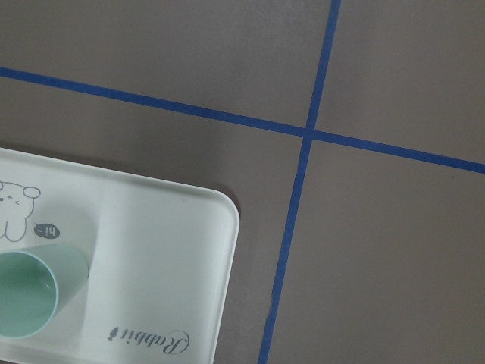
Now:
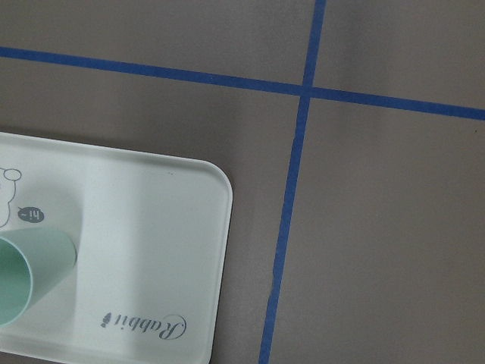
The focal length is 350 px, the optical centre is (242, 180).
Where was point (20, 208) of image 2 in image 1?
[36, 225]
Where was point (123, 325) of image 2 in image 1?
[129, 339]
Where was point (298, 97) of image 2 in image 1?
[301, 138]
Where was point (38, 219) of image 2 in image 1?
[53, 235]
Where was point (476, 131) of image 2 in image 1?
[453, 177]
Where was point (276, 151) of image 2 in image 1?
[280, 184]
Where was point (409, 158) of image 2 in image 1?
[396, 197]
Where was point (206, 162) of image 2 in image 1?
[217, 192]
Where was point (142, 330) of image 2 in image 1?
[147, 344]
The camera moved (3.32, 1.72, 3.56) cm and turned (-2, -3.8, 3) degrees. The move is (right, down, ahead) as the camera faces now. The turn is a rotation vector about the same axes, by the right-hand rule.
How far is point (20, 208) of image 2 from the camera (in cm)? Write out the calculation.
Same point in image 1: (36, 225)
Lens distortion: small
Without the rotation = (36, 225) rotated by (2, 3.8, -3) degrees = (69, 221)
Disparity in x = 69 − 20 = 49 px
Pixels from centre = 69 − 242 = -173 px
Depth = (focal length × move right − pixels from centre × move ahead) ÷ disparity = (350 × 3.32 − (-173) × 3.56) ÷ 49 = (1162 − (-615.88)) ÷ 49 = 1777.88 ÷ 49 = 36.3 cm
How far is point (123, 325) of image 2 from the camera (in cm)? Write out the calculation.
Same point in image 1: (129, 339)
Lens distortion: small
Without the rotation = (129, 339) rotated by (2, 3.8, -3) degrees = (163, 327)
Disparity in x = 163 − 123 = 40 px
Pixels from centre = 163 − 242 = -79 px
Depth = (focal length × move right − pixels from centre × move ahead) ÷ disparity = (350 × 3.32 − (-79) × 3.56) ÷ 40 = (1162 − (-281.24)) ÷ 40 = 1443.24 ÷ 40 = 36.1 cm
